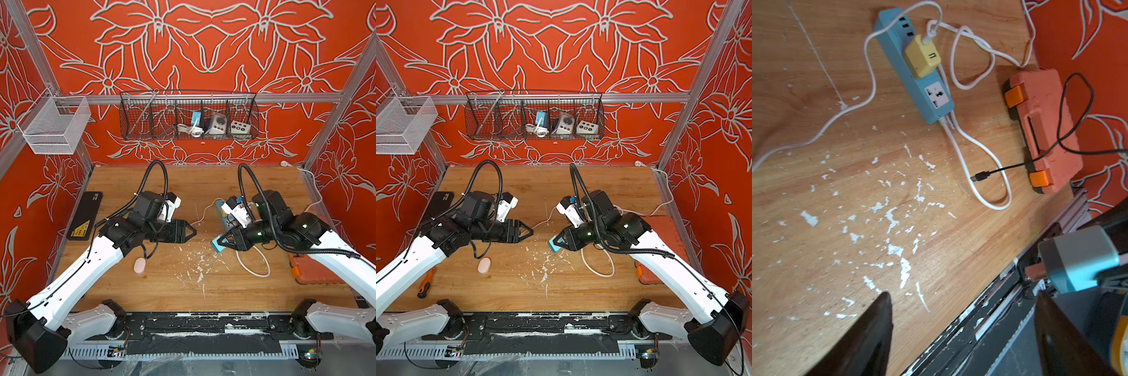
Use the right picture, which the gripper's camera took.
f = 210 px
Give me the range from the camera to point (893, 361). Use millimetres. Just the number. 299
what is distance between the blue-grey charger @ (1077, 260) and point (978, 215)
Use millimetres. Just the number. 269
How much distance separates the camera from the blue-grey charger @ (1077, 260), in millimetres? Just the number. 134
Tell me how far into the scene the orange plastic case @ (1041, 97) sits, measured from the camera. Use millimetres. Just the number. 468
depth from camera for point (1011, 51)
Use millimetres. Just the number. 512
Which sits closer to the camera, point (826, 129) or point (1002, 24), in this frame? point (826, 129)
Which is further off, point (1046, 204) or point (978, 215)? point (1046, 204)
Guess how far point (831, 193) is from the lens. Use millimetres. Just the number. 279
